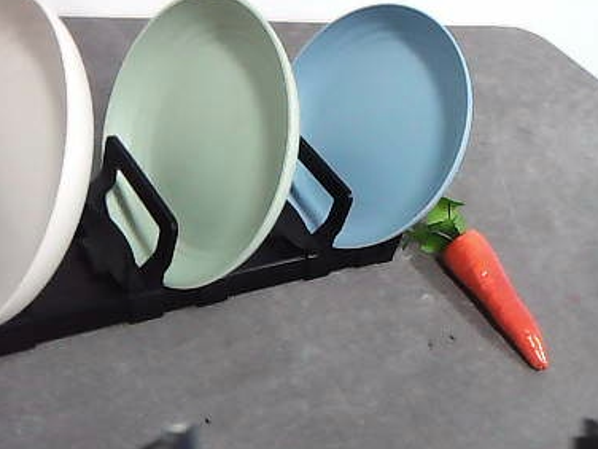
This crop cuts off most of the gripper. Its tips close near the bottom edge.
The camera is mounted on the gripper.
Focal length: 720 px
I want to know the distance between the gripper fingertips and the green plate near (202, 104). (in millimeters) Around 437 millimeters, I'd say.
